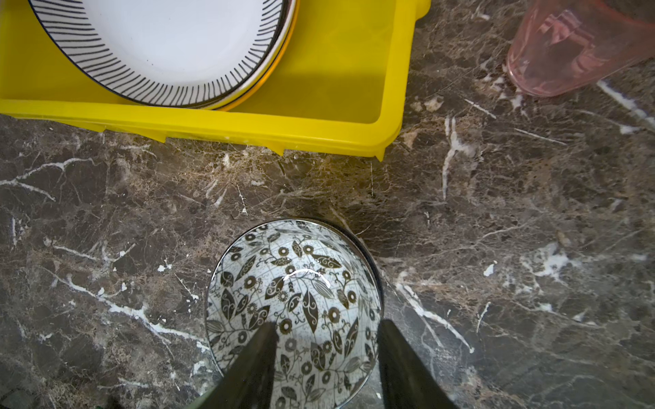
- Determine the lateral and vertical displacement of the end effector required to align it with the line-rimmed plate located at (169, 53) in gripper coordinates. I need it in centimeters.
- 15.7cm to the left; 10.9cm up
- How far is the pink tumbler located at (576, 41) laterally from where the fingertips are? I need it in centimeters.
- 14.5cm to the right
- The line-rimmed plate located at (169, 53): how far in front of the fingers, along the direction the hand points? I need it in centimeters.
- 21.2cm
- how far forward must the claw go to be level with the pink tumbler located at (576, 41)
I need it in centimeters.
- 9.4cm
